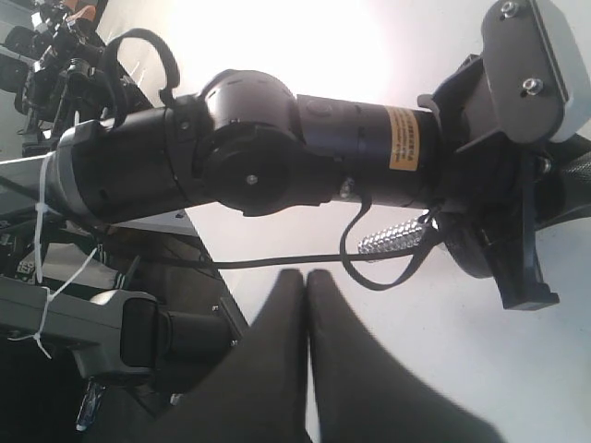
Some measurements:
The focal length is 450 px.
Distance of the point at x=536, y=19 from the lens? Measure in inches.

7.8

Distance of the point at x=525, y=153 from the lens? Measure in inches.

8.9

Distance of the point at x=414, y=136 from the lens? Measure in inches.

9.8

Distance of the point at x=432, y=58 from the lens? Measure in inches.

18.9

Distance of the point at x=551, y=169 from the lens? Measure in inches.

9.1

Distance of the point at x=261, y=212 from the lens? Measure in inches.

10.0

